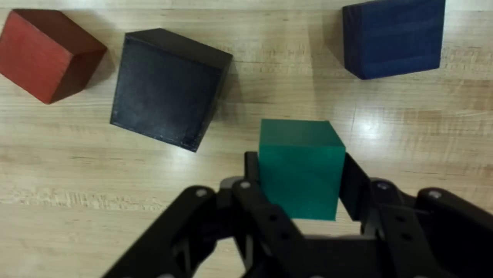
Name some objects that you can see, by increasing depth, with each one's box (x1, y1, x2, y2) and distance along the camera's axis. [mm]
1. blue cube: [342, 0, 445, 80]; 186 mm
2. black cube: [111, 29, 232, 152]; 188 mm
3. red cube: [0, 9, 107, 104]; 207 mm

